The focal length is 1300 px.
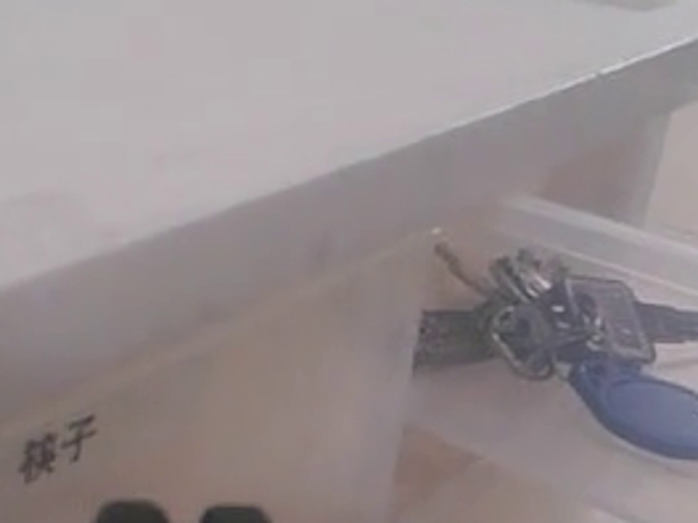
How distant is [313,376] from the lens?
7.71 inches

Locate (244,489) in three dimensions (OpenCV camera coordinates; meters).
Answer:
(-0.015, 0.034, 0.190)

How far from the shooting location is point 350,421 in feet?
0.690

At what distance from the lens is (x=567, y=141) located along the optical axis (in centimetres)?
22.1

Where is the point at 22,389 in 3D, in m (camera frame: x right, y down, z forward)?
(-0.033, 0.013, 0.129)

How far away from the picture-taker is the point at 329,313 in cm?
19.5

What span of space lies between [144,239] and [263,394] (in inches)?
2.10

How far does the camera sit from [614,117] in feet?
0.770

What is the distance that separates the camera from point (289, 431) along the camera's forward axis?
0.195m

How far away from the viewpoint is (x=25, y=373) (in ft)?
0.422

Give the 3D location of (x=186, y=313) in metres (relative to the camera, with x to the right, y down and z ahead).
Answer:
(-0.019, 0.006, 0.147)

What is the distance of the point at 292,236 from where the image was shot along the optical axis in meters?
0.161

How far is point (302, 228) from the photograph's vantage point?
16.3 centimetres

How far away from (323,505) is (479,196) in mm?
56
